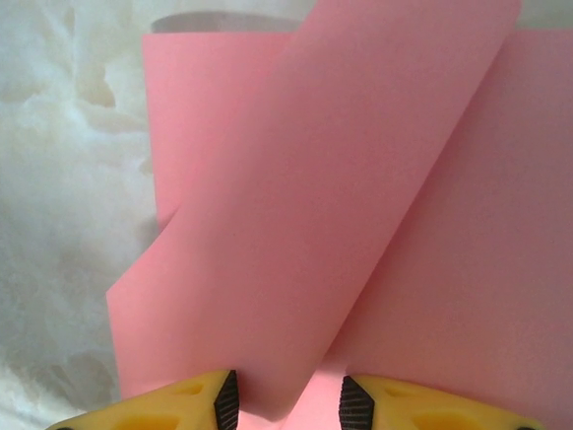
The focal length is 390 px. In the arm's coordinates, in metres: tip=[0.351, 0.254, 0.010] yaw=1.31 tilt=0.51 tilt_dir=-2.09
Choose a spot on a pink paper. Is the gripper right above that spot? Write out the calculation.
Pink paper: at (249, 283)
Going straight down, the gripper lands at: (297, 387)
Offset right in the image ~ -0.010 m
Offset up in the image ~ 0.026 m
Image right, in the arm's axes = (cos(yaw), sin(yaw)) = (cos(1.31), sin(1.31)) = (0.258, 0.966)
Image up, in the arm's axes = (-sin(yaw), cos(yaw)) = (-0.966, 0.258)
Move = offset right * image right + offset up * image up = -0.010 * (0.258, 0.966) + 0.026 * (-0.966, 0.258) = (-0.028, -0.003) m
New position = tip + move = (0.351, 0.254) + (-0.028, -0.003) = (0.323, 0.251) m
Distance to move = sqrt((-0.028)**2 + (-0.003)**2) = 0.028 m
Lined up (within 0.02 m)? 0.028 >= 0.02, so no
